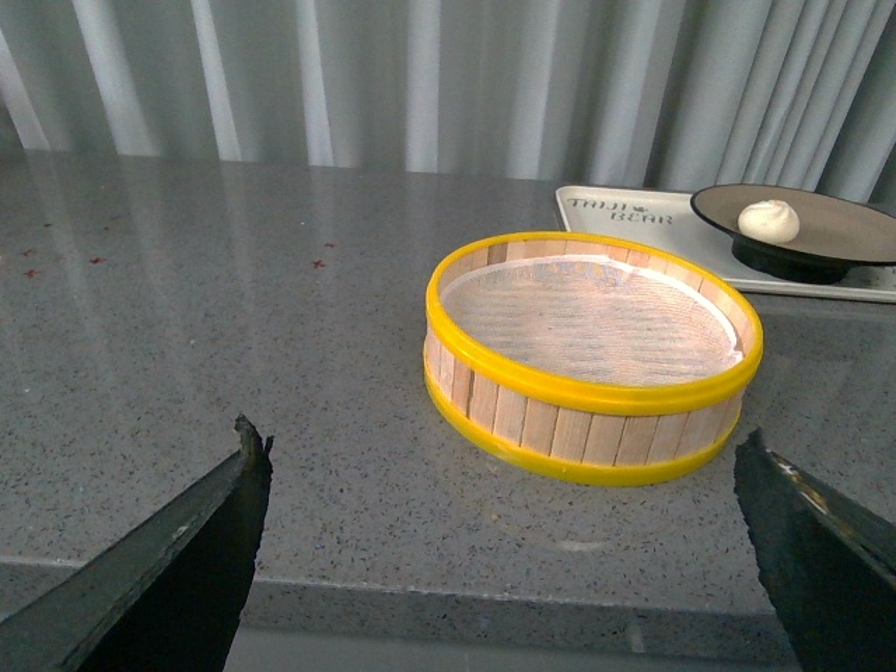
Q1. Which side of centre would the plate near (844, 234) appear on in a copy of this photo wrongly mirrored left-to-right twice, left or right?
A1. right

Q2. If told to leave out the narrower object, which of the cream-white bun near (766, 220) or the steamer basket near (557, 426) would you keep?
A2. the steamer basket

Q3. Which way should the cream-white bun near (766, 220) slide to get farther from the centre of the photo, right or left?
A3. right

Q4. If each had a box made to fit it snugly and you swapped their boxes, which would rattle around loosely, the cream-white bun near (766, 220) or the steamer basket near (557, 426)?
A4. the cream-white bun

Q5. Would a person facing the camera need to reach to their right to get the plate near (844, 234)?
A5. no

